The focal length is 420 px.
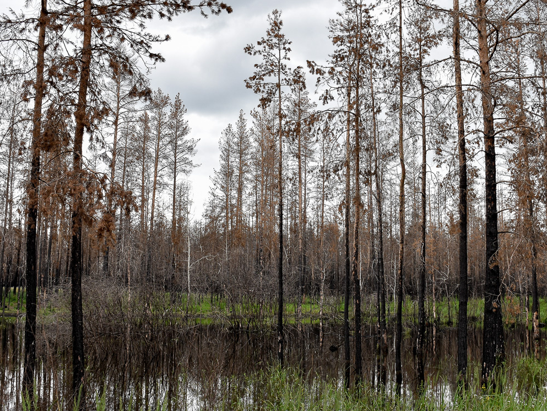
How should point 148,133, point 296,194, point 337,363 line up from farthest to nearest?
point 296,194
point 148,133
point 337,363

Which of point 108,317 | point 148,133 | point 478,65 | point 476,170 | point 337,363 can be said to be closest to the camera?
point 478,65

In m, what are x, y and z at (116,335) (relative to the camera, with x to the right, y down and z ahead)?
(-6.93, 5.79, 19.02)

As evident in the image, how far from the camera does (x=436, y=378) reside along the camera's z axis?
34.7 ft

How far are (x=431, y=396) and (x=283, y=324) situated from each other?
14.2 metres

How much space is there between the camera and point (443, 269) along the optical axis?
39.9 m

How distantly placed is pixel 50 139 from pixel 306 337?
15032 mm

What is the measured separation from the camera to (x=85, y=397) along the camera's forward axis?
374 inches

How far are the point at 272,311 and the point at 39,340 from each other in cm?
1105

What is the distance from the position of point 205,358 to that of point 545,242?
11.5m

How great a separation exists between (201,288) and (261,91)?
13885 mm

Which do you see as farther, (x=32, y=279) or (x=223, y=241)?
(x=223, y=241)

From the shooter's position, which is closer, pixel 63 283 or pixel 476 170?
pixel 476 170

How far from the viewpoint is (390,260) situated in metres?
38.7

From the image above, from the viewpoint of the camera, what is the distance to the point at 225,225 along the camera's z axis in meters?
33.2

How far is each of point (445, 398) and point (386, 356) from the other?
801 centimetres

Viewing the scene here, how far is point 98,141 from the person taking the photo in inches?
394

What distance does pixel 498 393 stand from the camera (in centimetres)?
710

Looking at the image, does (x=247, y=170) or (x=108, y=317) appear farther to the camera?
(x=247, y=170)

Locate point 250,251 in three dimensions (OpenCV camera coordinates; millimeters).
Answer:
(-1832, 3873, 34729)

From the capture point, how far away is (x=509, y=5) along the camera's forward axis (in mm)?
10015

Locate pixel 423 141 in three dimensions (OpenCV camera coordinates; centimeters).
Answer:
(541, -228, 1467)

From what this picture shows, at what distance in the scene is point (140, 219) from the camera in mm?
36032
